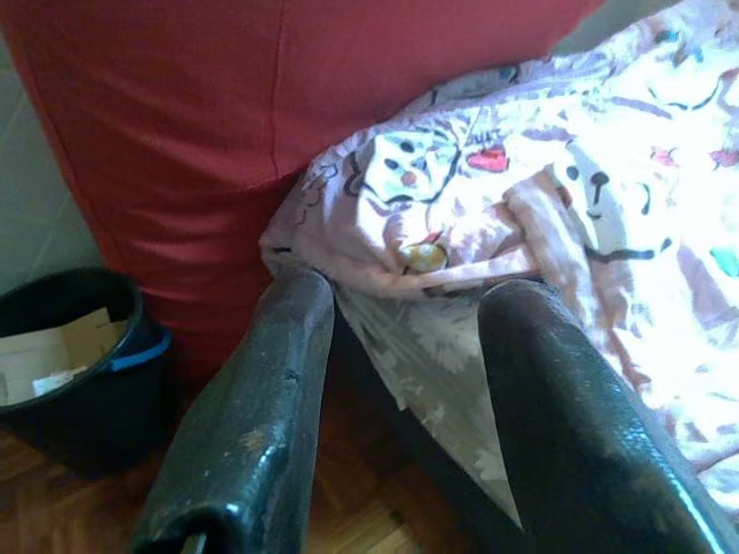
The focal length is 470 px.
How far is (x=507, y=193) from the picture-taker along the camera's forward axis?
533mm

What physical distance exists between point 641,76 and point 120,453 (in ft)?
3.799

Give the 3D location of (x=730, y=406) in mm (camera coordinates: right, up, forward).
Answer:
(284, -100, 363)

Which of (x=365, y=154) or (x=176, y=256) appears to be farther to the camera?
(x=176, y=256)

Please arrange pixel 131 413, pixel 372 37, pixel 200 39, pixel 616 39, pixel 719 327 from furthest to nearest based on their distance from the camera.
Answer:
1. pixel 616 39
2. pixel 131 413
3. pixel 372 37
4. pixel 200 39
5. pixel 719 327

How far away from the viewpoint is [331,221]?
0.628 meters

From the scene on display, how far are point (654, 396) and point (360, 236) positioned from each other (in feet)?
1.139

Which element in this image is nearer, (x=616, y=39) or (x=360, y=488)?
(x=360, y=488)

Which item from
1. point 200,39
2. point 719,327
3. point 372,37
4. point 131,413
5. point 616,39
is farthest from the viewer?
point 616,39

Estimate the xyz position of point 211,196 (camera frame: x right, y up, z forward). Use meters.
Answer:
(-0.247, 0.129, 0.717)

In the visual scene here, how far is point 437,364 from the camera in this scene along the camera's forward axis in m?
0.547

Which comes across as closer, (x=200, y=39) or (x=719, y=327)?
(x=719, y=327)

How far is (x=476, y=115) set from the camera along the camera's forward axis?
2.426ft

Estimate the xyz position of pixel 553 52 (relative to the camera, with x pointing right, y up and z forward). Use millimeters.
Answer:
(371, 463, 930)

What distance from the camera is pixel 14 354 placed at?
2.607 ft

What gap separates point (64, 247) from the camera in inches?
33.21

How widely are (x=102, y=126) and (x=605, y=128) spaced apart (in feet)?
2.355

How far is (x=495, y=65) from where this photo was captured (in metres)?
0.867

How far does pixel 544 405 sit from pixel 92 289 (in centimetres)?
92.1

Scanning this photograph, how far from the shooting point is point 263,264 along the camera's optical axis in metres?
0.870

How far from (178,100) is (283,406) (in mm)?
589

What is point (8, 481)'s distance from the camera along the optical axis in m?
0.860

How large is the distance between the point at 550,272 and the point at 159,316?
26.94 inches
